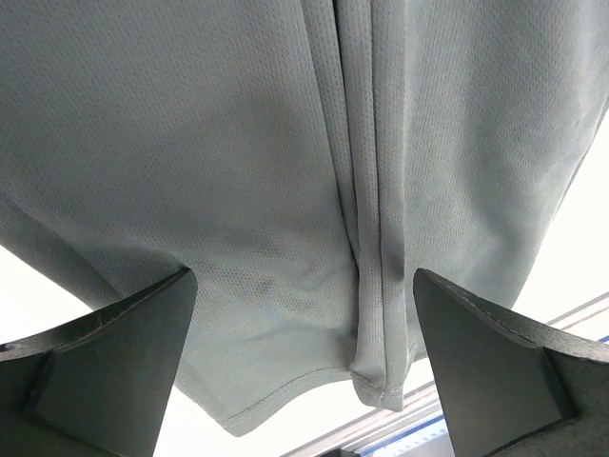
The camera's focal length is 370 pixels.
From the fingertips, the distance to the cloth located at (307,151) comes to 2 inches.
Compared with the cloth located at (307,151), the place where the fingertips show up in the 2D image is lower.
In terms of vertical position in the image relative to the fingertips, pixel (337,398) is further down.
